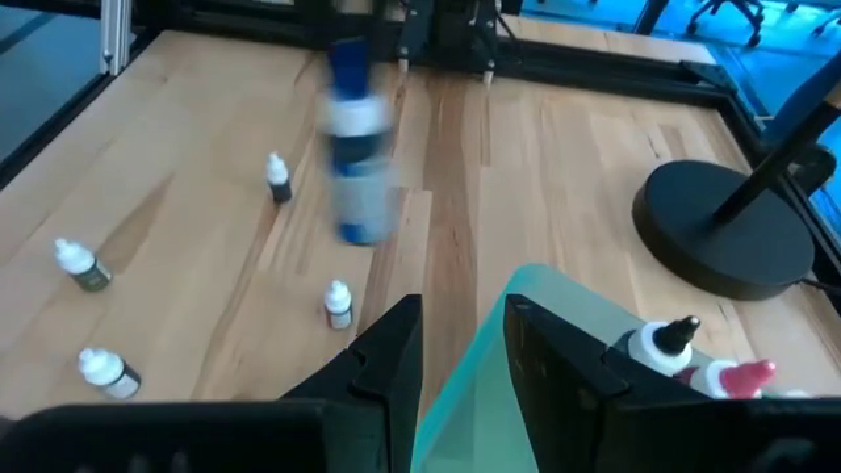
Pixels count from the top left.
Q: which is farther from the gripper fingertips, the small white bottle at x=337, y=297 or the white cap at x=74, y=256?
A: The white cap
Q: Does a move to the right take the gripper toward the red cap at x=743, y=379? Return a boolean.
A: True
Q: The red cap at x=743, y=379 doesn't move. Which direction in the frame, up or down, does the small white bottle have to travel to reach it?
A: Down
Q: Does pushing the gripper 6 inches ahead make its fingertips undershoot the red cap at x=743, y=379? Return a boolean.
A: False
